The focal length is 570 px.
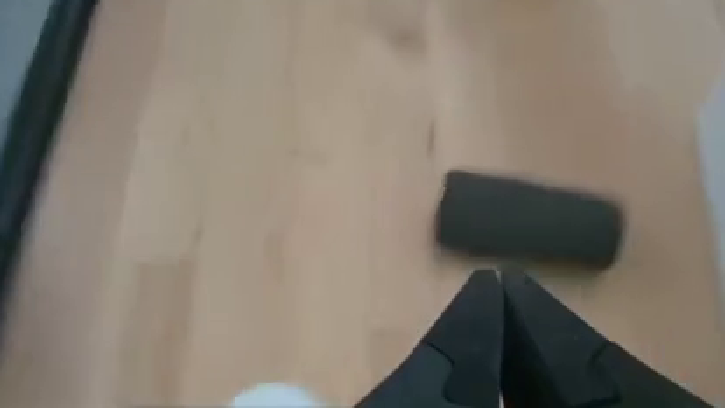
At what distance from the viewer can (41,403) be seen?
29.5cm

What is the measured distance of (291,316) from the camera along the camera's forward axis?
0.312 metres

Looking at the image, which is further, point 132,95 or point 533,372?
point 132,95

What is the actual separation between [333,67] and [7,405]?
26.5cm

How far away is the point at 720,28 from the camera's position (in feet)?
1.379

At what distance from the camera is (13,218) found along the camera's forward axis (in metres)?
0.339

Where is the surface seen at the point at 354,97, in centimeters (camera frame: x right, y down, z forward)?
(-0.4, -7.2, 38.6)

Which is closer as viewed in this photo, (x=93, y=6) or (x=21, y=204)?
(x=21, y=204)

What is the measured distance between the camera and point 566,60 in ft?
1.321

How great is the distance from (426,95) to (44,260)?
24.6cm

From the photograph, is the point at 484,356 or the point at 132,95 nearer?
the point at 484,356

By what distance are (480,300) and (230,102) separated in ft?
1.066

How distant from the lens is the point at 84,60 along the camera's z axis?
0.404 m

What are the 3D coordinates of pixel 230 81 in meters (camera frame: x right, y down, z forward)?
(-0.086, -0.082, 0.394)

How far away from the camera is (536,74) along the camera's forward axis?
39.6 cm

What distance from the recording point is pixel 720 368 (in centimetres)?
29.0

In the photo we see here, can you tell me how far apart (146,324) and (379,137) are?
173 mm

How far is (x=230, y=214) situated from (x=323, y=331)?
0.091 metres

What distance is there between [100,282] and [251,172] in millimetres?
101

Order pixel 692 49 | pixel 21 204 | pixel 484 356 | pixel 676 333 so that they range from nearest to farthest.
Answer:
pixel 484 356 < pixel 676 333 < pixel 21 204 < pixel 692 49

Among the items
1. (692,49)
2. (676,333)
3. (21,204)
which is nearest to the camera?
(676,333)

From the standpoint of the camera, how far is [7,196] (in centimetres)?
34.4

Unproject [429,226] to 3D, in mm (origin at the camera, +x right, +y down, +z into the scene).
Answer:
(41, 14, 337)
